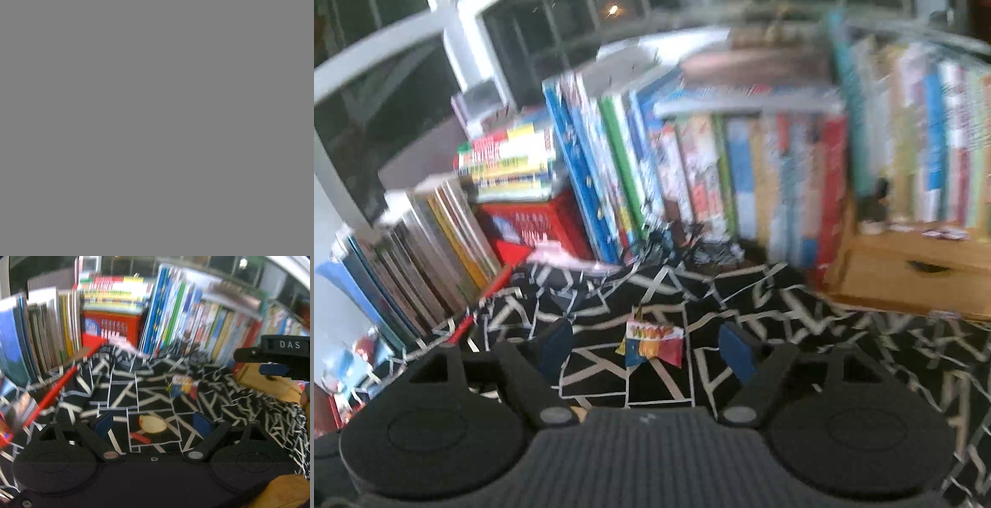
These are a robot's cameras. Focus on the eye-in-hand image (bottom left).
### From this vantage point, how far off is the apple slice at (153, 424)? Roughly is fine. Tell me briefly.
The apple slice at (153, 424) lies at roughly 31cm from the camera.

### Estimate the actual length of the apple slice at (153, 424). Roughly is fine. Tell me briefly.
End to end, the apple slice at (153, 424) spans about 6cm.

